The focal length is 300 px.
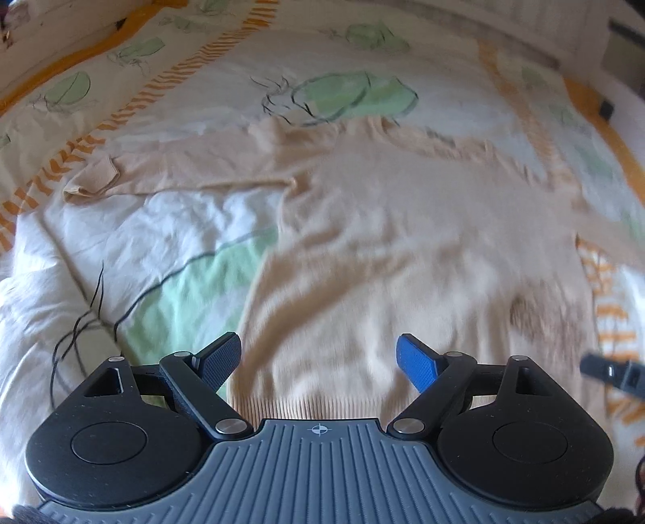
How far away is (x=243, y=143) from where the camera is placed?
0.369 metres

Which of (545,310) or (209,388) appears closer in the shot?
(209,388)

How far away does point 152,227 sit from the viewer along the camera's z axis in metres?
0.278

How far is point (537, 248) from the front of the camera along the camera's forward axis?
0.302 meters

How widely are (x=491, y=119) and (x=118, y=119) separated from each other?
0.754 metres

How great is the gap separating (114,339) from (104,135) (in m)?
0.401

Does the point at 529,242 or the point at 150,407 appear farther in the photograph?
the point at 529,242

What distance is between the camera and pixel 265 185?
327mm

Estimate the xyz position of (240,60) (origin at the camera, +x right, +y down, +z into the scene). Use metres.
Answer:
(-0.189, -0.508, 0.584)

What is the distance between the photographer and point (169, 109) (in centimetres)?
43.6

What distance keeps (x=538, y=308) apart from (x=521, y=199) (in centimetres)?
19.3

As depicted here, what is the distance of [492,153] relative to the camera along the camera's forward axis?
410 millimetres

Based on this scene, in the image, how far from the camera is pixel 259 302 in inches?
8.94

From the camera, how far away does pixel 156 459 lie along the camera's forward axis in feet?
0.149

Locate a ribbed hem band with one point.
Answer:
[306,405]

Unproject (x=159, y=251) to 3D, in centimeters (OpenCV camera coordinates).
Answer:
(-15.3, -1.7, 26.1)

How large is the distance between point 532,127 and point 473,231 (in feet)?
1.785
